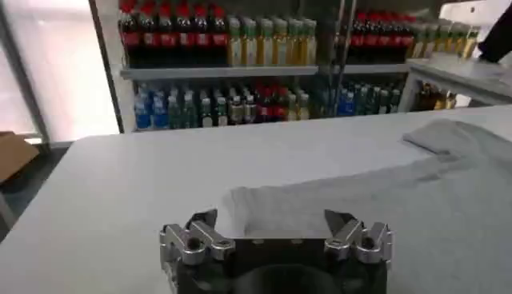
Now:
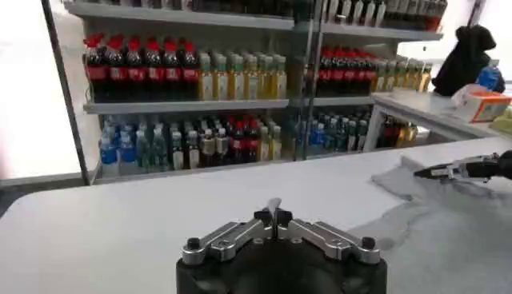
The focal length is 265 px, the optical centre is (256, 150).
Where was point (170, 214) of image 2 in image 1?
[208, 157]
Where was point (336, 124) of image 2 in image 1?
[367, 93]
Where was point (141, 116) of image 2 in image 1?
[172, 82]
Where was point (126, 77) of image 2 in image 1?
[158, 43]
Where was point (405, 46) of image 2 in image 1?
[449, 8]
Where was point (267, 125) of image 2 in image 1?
[295, 93]
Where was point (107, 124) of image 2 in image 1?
[141, 90]
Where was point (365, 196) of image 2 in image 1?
[396, 150]
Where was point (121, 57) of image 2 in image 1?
[153, 22]
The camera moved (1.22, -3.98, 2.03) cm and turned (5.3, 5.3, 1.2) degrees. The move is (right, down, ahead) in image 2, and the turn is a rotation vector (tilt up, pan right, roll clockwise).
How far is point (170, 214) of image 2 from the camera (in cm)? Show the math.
Match in image 1: (208, 157)
Lens distortion: small
With the camera's turn undone = (208, 157) rotated by (-5.3, -5.3, -1.2) degrees = (182, 183)
Shift in y = 183 - 214 = -31 px
Pixels from centre = 183 - 150 = 33 px
Depth = (focal length × move down - pixels from centre × move ahead) / shift = (265 × (-3.98) - 33 × 2.03) / (-31) = (-1054.7 - 66.99) / (-31) = -1121.69 / (-31) = 36.2 cm
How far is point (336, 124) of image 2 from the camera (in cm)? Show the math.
Match in image 1: (367, 93)
Lens distortion: small
With the camera's turn undone = (367, 93) rotated by (-5.3, -5.3, -1.2) degrees = (337, 118)
Shift in y = 118 - 124 = -6 px, too small to triangulate
Estimated depth ≈ 147.2 cm
